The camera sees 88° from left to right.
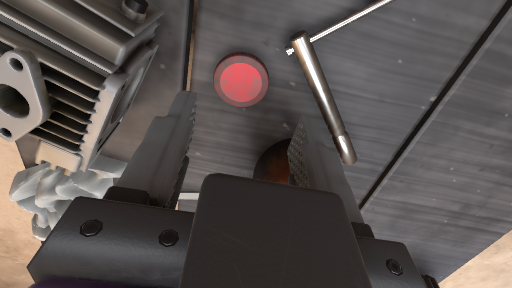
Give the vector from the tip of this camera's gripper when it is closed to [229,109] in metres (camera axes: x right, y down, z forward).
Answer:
(-0.018, -0.020, 0.088)

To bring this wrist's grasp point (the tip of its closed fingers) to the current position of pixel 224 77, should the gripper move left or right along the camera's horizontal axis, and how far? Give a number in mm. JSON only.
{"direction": "left", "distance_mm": 20}

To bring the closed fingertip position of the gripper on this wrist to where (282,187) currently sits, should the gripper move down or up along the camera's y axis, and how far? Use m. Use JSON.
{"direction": "down", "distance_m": 0.021}

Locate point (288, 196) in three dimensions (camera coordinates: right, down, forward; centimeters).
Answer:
(0.7, 1.1, 5.5)

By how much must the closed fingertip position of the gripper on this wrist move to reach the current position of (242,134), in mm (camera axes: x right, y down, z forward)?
(-7, 2, 105)

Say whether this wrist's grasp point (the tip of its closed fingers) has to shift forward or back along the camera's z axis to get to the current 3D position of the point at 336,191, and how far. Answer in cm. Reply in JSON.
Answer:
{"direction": "back", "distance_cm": 5.1}

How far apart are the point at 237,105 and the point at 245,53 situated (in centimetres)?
4.5

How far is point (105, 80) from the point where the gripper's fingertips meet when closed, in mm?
80

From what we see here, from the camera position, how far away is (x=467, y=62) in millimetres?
222

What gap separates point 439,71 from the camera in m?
0.223

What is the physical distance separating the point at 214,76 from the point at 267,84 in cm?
4.4

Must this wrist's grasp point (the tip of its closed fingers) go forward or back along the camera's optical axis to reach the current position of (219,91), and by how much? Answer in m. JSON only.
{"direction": "forward", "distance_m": 0.068}

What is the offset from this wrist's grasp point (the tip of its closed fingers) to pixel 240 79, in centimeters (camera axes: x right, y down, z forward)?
(-0.7, -4.1, 6.1)

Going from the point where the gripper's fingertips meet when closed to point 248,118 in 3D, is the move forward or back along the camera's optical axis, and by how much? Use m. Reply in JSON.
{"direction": "forward", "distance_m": 0.094}

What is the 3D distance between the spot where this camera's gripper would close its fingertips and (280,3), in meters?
0.099

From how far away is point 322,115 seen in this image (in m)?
0.238

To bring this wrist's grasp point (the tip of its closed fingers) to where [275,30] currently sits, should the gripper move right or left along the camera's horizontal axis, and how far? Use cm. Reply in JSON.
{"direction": "right", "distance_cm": 2.1}

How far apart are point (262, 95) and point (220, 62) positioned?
4.4 centimetres

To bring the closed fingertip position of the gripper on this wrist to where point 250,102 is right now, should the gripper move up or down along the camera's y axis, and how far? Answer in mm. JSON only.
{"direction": "up", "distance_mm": 24}

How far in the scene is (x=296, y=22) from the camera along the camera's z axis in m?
0.201
